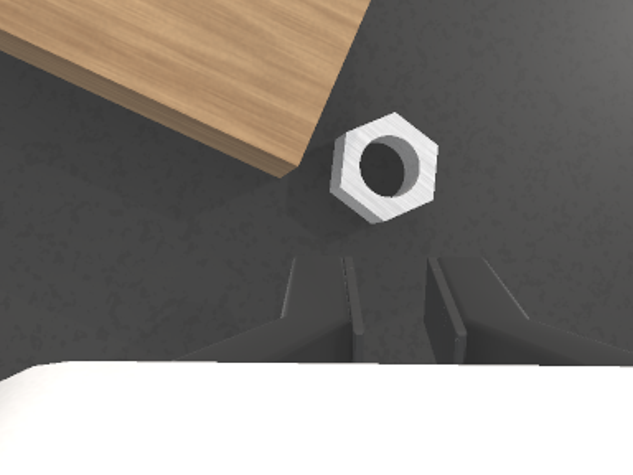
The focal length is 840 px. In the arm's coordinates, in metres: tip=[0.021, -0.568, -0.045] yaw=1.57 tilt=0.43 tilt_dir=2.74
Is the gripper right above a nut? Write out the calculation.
Nut: at (409, 154)
Going straight down, the gripper lands at: (360, 286)
Offset right in the image ≈ 0.009 m
Offset up in the image ≈ 0.027 m
Image right, in the arm's axes = (cos(yaw), sin(yaw)) = (cos(1.57), sin(1.57)) = (0.001, 1.000)
Image up, in the arm's axes = (-sin(yaw), cos(yaw)) = (-1.000, 0.001)
Move = offset right * image right + offset up * image up = 0.009 * (0.001, 1.000) + 0.027 * (-1.000, 0.001) = (-0.027, 0.009) m
Goal = tip + move = (0.021, -0.568) + (-0.027, 0.009) = (-0.006, -0.559) m
Length of the move = sqrt((-0.027)^2 + 0.009^2) = 0.028 m
Lined up (within 0.02 m)? 0.028 >= 0.02, so no
